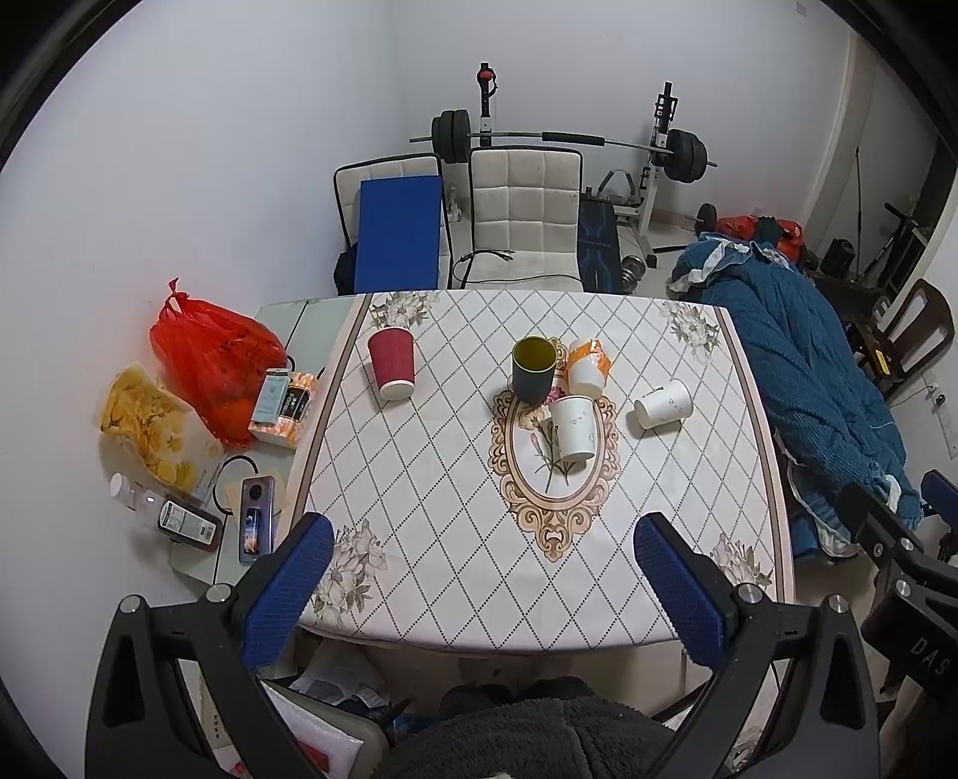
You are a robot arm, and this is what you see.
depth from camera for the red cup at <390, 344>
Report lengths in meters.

0.639 m or so.

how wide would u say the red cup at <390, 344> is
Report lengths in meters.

Probably around 0.075 m.

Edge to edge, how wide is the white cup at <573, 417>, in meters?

It's about 0.066 m across.

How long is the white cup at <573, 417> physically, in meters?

I'd guess 0.103 m.

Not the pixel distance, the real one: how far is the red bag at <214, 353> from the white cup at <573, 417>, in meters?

Roughly 0.653 m in a straight line.

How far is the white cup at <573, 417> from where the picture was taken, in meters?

Somewhere near 0.557 m.

